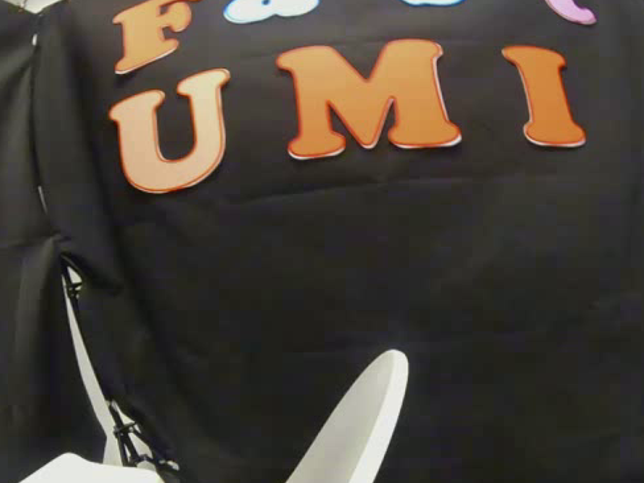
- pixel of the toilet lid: no toilet lid visible
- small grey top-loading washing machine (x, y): no small grey top-loading washing machine visible
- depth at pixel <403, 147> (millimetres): 1016
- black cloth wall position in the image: <536, 281>
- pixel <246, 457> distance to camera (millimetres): 1171
